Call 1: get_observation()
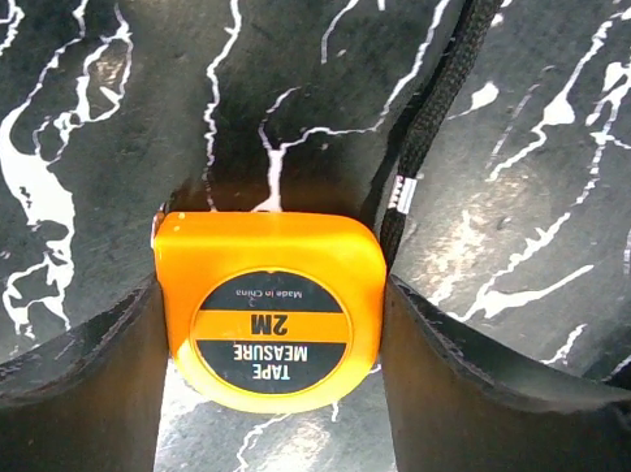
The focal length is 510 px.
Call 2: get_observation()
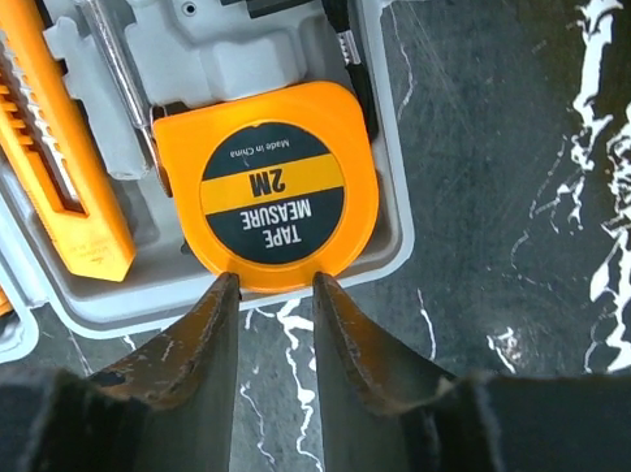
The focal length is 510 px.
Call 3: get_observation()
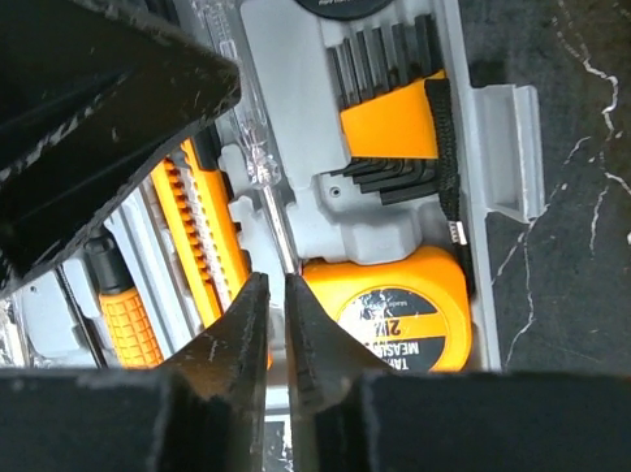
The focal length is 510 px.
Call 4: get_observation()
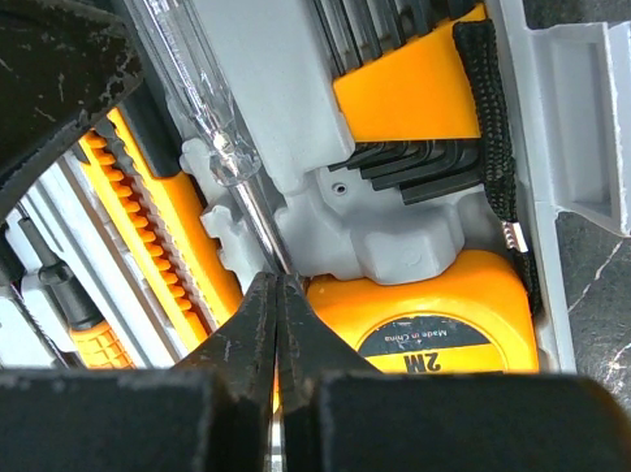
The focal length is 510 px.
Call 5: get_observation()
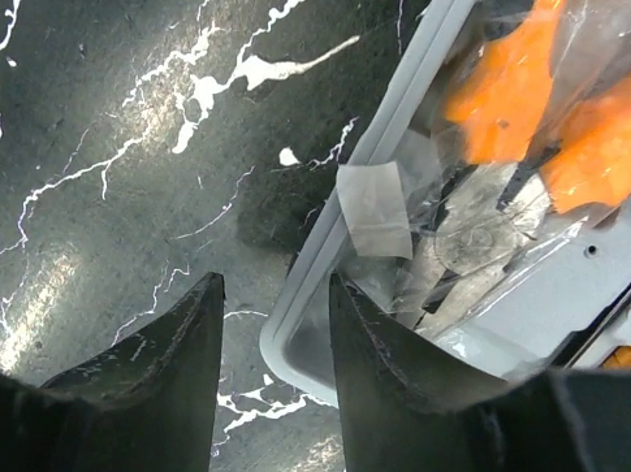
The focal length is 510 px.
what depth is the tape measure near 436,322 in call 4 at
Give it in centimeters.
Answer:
13.7 cm
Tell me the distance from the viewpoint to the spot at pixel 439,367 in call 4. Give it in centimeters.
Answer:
14.4 cm
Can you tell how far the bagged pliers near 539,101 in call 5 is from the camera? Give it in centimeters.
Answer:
11.3 cm
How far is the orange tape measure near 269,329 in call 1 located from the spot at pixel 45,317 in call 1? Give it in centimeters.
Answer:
7.4 cm
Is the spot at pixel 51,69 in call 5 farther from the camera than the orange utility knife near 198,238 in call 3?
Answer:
Nope
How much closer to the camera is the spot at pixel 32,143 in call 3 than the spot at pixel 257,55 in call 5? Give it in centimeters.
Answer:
5.0 cm
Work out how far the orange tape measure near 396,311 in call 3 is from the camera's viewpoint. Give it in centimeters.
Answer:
19.0 cm
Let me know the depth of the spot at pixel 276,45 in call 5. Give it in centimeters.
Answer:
14.0 cm
